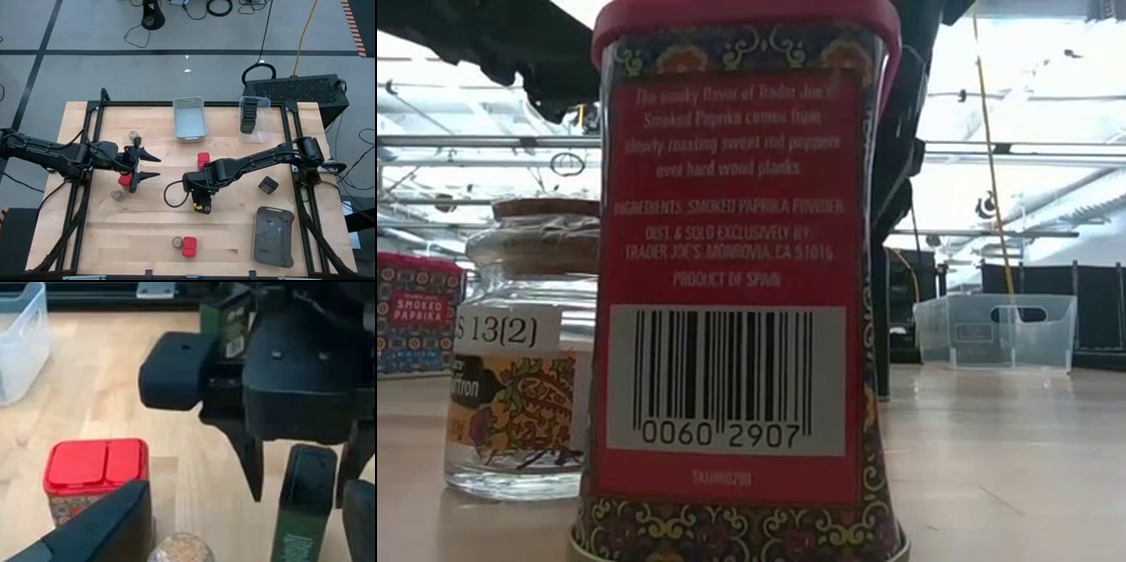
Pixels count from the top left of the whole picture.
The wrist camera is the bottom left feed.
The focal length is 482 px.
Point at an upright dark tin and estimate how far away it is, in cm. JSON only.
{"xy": [300, 517], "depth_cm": 28.5}
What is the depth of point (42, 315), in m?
0.528
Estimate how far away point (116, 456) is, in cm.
31.4
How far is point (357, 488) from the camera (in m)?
0.099
